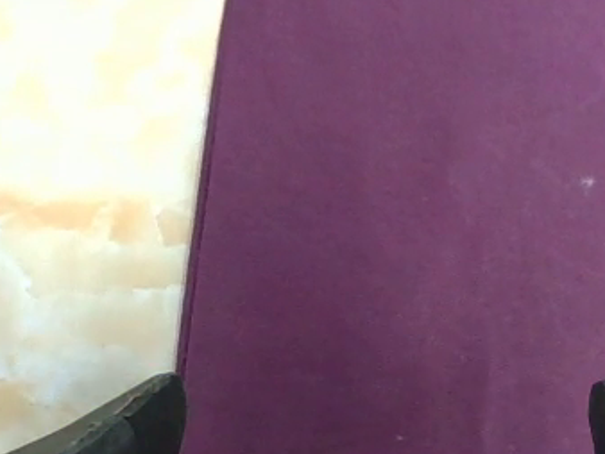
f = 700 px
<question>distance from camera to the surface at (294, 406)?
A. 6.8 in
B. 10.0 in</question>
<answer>A</answer>
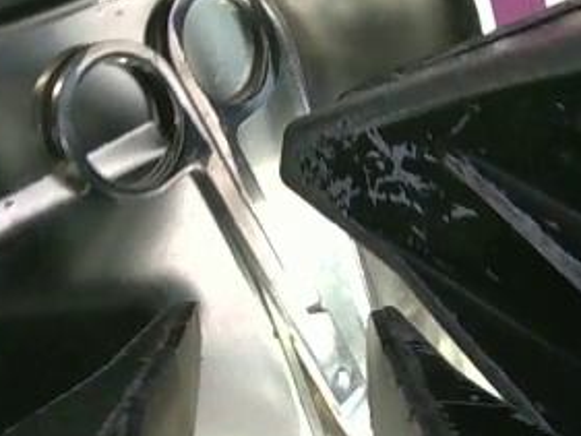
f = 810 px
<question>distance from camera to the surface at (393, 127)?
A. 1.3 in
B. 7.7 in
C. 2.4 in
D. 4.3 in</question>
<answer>D</answer>
